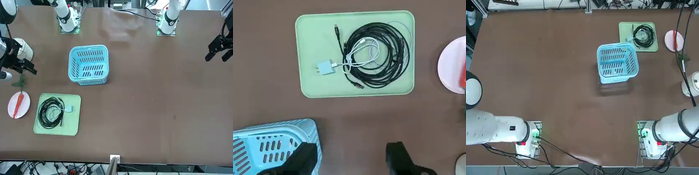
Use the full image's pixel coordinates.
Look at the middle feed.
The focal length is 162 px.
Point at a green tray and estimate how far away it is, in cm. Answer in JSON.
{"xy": [311, 34], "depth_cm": 52.2}
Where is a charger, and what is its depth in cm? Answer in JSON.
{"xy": [326, 68], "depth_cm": 52.8}
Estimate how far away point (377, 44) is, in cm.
51.5
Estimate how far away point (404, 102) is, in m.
0.56
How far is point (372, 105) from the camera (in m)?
0.56
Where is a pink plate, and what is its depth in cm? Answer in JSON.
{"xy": [449, 72], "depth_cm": 53.2}
